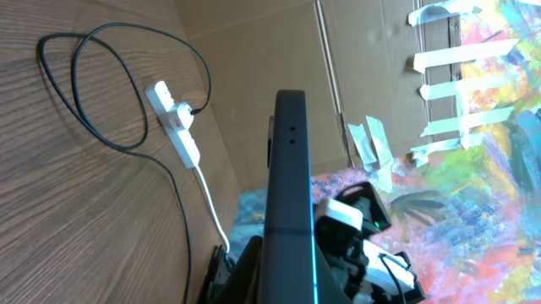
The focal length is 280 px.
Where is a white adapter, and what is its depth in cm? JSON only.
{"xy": [173, 113], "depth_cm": 57.3}
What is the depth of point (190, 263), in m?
0.563
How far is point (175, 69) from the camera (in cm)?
75.1
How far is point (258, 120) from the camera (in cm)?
101.8
